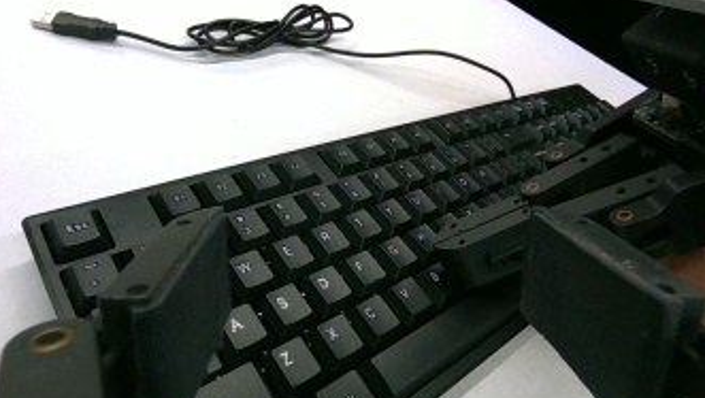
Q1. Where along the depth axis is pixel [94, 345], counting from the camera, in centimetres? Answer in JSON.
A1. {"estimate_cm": 6.0}

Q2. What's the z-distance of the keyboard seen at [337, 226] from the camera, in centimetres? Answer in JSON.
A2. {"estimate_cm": 19.8}

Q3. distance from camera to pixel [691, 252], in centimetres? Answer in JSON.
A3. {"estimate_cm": 16.4}

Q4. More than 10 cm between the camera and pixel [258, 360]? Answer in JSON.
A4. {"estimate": true}

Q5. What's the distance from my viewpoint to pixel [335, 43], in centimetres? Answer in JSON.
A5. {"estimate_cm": 36.8}

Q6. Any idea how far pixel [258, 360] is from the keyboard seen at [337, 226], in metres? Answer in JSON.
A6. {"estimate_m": 0.068}

